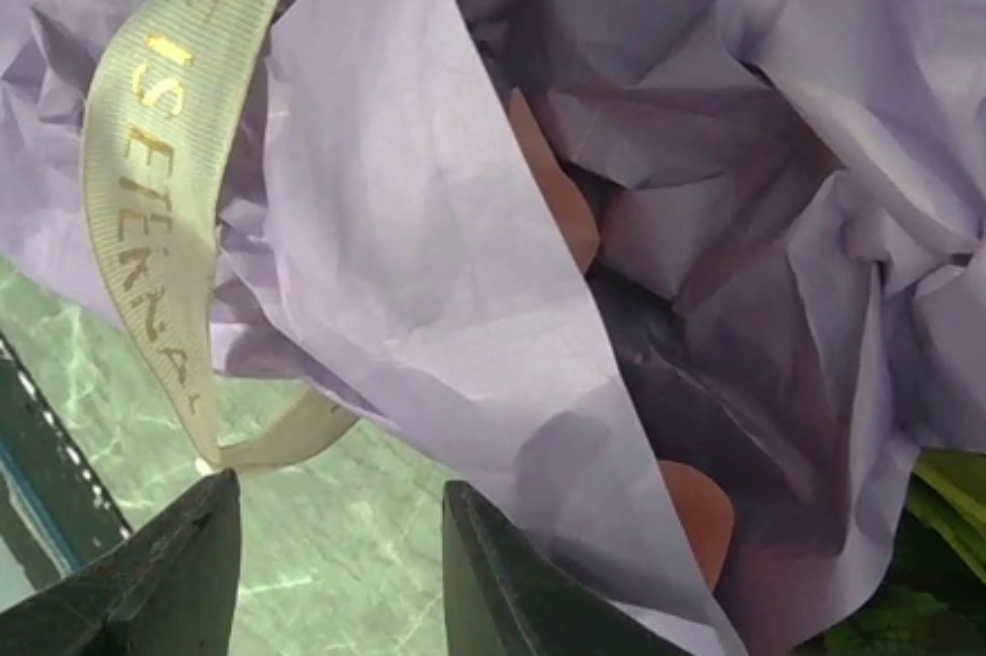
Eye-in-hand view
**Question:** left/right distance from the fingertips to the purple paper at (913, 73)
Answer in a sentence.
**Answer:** I need to move sideways to line up with the purple paper, and the move is 7.4 centimeters right.

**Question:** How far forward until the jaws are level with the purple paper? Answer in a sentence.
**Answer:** Along the tool axis, the purple paper sits beyond the tool tip by 2.7 centimeters.

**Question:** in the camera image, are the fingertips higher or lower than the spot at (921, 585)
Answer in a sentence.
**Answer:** The fingertips are higher in the camera image.

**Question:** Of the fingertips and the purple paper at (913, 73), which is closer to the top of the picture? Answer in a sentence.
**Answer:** The purple paper at (913, 73) is closer to the top edge than the fingertips.

